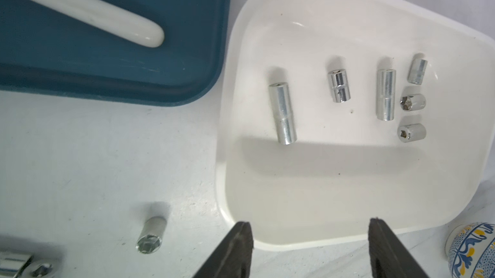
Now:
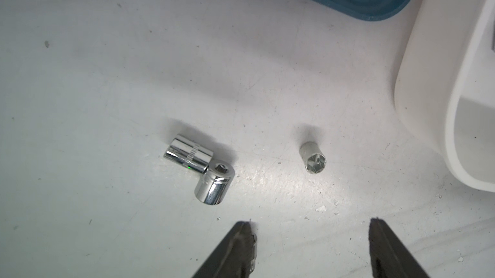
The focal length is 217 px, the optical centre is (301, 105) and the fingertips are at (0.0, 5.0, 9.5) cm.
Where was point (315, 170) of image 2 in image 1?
[150, 250]
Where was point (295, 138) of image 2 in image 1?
[137, 217]
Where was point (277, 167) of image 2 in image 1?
[121, 248]
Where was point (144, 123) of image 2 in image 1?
out of view
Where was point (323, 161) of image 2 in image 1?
[158, 239]
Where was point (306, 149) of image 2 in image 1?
[147, 226]
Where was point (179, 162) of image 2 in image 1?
out of view
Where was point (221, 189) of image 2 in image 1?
out of view
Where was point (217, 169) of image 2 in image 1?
[32, 274]
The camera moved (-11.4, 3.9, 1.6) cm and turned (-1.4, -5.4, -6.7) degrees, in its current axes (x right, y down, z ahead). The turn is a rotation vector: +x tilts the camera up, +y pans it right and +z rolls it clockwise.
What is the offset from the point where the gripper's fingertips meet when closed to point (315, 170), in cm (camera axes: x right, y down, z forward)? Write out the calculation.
In image 1: (150, 250)
Lens distortion: small
With the camera's turn undone = (150, 250) rotated by (1.4, 5.4, 6.7) degrees = (166, 218)
Shift in x = 166 - 315 = -149 px
Pixels from centre = 166 - 301 = -135 px
Depth = (focal length × move right - pixels from centre × move ahead) / shift = (217 × (-11.4) - (-135) × 1.6) / (-149) = (-2473.8 - (-216)) / (-149) = -2257.8 / (-149) = 15.2 cm
Right of the camera ≈ 1.0 cm
Down from the camera ≈ 4.3 cm
From the fingertips = (right, down, depth) - fingertips = (1.0, 4.3, 15.2) - (0.0, 5.0, 9.5) = (1.0, -0.7, 5.7) cm
Between the fingers? no
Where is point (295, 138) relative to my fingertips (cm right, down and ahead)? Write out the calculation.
In image 1: (137, 217)
Lens distortion: small
With the camera's turn undone = (137, 217) rotated by (1.4, 5.4, 6.7) degrees = (158, 186)
Shift in x = 158 - 295 = -137 px
Pixels from centre = 158 - 301 = -143 px
Depth = (focal length × move right - pixels from centre × move ahead) / shift = (217 × (-11.4) - (-143) × 1.6) / (-137) = (-2473.8 - (-228.8)) / (-137) = -2245 / (-137) = 16.4 cm
Right of the camera = (x - centre x) × depth / focal length = (295 - 301) × 16.4 / 217 = -0.5 cm
Down from the camera = (y - centre y) × depth / focal length = (138 - 105) × 16.4 / 217 = 2.5 cm
From the fingertips = (right, down, depth) - fingertips = (-0.5, 2.5, 16.4) - (0.0, 5.0, 9.5) = (-0.5, -2.5, 6.9) cm
Between the fingers? no
